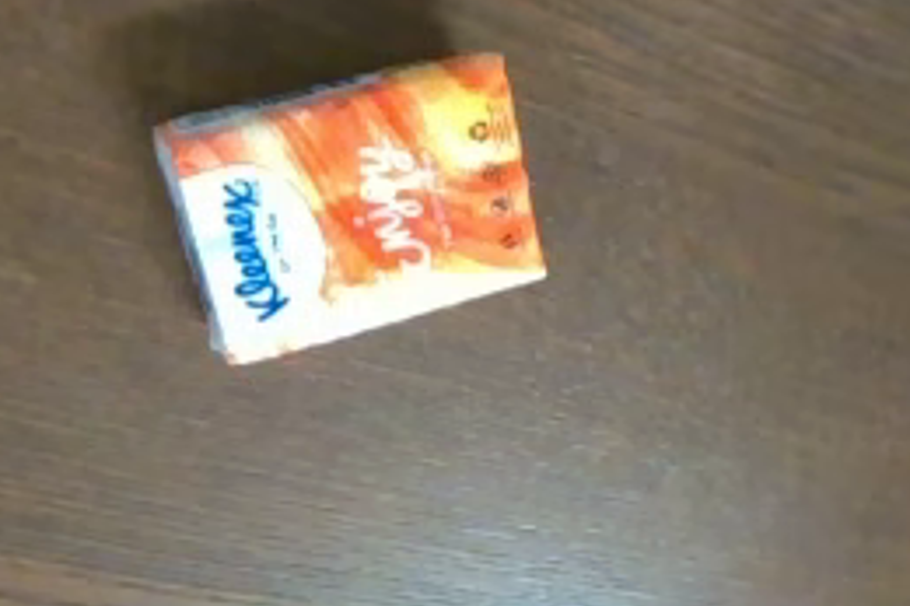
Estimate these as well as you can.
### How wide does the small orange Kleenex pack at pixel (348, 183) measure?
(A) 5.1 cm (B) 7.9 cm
(A) 5.1 cm

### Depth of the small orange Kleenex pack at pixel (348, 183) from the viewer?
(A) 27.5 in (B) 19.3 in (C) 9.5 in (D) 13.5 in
(C) 9.5 in

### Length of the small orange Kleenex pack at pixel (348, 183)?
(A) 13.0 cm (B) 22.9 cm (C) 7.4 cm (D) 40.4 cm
(C) 7.4 cm

